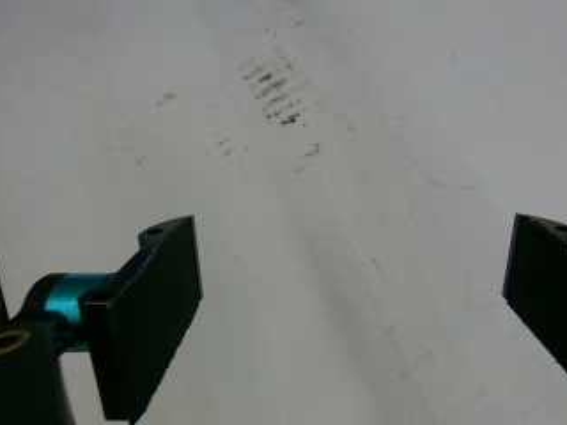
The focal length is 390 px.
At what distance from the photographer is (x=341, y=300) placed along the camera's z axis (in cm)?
24.8

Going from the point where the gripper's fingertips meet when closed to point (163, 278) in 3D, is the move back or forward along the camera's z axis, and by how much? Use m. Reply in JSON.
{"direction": "back", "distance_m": 0.027}

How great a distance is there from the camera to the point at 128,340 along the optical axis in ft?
0.227

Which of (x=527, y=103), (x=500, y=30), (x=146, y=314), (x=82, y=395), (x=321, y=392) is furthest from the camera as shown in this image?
(x=500, y=30)

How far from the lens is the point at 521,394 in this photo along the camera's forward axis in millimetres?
216

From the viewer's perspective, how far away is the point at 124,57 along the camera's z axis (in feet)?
1.118

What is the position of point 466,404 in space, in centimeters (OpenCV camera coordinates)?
(10.8, 11.3, 21.8)

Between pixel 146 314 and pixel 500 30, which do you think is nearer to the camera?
pixel 146 314

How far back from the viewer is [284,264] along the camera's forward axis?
261 millimetres

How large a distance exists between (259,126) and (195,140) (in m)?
0.050

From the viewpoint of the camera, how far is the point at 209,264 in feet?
0.882

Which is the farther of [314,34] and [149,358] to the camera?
[314,34]

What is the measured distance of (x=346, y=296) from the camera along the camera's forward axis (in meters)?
0.249

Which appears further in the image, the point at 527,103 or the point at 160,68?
the point at 160,68

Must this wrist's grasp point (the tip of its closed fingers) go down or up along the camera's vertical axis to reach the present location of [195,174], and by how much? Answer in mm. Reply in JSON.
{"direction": "up", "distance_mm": 35}

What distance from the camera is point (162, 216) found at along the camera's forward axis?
0.938 feet

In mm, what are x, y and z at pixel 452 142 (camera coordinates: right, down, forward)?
(124, -51, 274)

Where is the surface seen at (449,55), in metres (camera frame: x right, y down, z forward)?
(0.133, -0.126, 0.299)

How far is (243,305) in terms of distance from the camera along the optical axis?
0.841 feet

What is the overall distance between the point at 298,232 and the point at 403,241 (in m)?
0.071

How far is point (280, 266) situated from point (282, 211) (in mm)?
39

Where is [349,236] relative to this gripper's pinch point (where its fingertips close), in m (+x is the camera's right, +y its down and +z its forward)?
(0.029, 0.010, 0.150)

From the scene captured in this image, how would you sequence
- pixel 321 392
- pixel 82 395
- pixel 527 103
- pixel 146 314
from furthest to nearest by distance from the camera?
pixel 527 103
pixel 82 395
pixel 321 392
pixel 146 314

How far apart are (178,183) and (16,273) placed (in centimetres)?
13.0

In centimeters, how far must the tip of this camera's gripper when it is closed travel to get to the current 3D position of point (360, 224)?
15.6

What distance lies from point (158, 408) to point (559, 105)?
1.143 ft

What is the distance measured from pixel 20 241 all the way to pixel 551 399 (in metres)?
0.369
